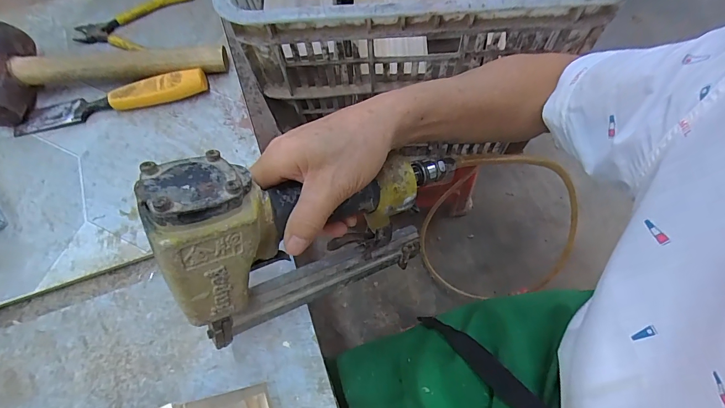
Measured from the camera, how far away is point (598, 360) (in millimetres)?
258

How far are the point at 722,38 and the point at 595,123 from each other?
0.080 meters

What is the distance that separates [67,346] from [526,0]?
21.83 inches

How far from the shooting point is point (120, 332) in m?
0.367

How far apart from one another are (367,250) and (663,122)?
233 mm

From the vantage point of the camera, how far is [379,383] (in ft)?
1.423

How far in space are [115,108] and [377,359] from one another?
0.438m

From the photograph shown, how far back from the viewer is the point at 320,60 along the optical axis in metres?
0.424

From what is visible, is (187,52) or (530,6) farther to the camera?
(187,52)

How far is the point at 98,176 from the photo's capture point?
41.9cm

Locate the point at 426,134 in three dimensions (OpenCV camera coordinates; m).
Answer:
(0.051, -0.056, 0.296)

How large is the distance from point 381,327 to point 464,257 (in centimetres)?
30.1

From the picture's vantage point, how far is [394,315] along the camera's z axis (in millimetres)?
1012

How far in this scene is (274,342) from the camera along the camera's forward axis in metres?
0.360

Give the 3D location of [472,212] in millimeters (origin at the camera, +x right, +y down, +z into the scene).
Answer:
(326, 25, 1102)

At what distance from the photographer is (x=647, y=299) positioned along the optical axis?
233 millimetres

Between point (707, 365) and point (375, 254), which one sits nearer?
point (707, 365)

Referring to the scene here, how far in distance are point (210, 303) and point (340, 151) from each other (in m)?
0.129

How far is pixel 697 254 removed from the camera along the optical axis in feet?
0.682

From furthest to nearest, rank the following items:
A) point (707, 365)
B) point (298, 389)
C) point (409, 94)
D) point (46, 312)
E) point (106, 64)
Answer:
point (106, 64) > point (46, 312) > point (298, 389) > point (409, 94) > point (707, 365)

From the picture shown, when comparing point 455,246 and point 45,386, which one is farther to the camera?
point 455,246

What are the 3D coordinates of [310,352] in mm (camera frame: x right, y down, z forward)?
(-50, 142, 355)

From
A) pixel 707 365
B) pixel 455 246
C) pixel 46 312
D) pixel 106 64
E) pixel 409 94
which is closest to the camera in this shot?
pixel 707 365
